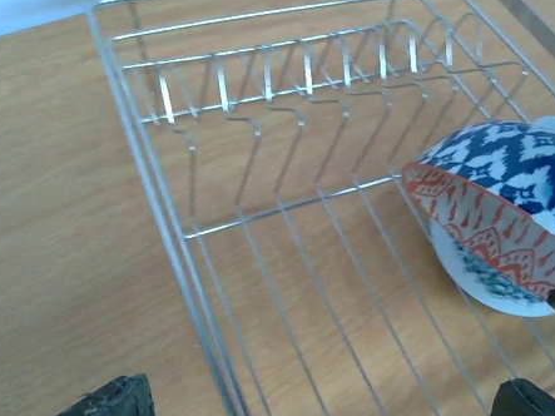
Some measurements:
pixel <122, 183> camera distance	14.8 inches
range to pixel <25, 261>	13.1 inches
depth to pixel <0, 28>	17.8 inches
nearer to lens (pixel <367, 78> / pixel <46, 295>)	pixel <46, 295>
